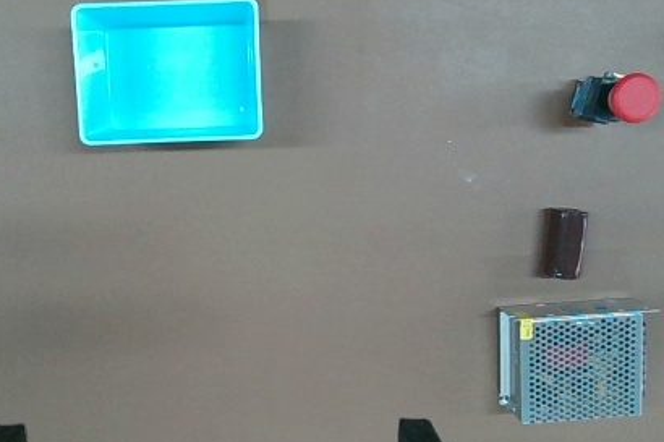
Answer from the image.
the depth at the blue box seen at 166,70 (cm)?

55.3cm

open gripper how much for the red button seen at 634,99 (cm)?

4.1cm

